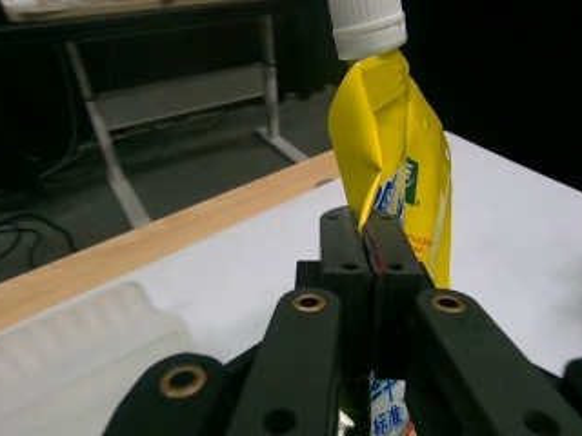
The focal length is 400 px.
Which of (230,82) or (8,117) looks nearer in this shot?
(8,117)

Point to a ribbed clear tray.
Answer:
(59, 355)

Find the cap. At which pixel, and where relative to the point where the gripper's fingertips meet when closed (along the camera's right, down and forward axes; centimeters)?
[368,28], offset (0.5, -6.1, -0.2)

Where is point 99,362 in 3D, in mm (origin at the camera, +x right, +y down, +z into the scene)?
(-146, 110, 310)

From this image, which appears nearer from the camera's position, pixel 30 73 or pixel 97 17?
pixel 97 17

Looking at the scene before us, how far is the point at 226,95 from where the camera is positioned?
1.690 metres

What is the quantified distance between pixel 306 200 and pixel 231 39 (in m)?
1.444

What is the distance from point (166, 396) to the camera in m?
0.055

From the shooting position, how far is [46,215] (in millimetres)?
1563

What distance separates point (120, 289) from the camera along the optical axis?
0.294 metres

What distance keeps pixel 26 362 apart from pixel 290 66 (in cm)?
204.6

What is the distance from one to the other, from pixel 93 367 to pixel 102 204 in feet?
4.715

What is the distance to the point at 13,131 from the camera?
1.397 metres

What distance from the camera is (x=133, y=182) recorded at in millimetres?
1696

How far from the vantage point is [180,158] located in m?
1.834

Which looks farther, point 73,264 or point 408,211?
point 73,264

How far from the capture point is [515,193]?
1.670 ft

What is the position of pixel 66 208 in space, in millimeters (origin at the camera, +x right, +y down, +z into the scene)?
(-873, -40, 1592)

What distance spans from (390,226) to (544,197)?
50.9 centimetres
